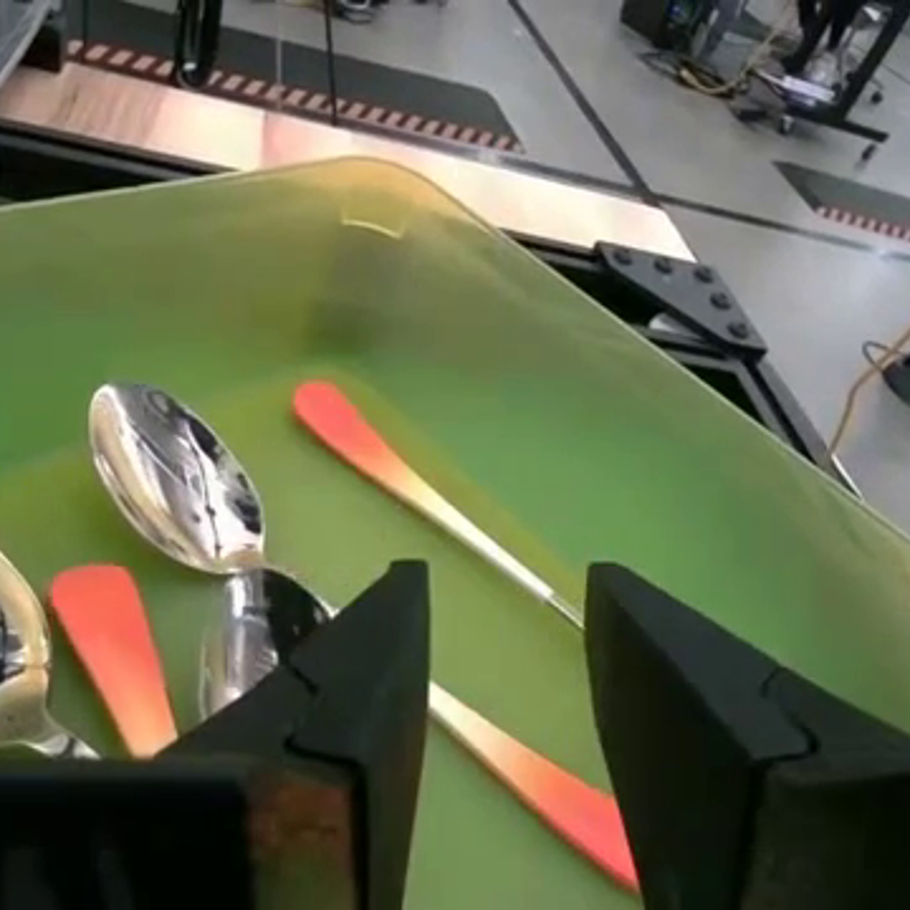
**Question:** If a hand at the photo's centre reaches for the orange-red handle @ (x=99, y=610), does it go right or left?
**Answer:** left

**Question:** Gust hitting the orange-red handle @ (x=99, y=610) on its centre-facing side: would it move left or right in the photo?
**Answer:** left

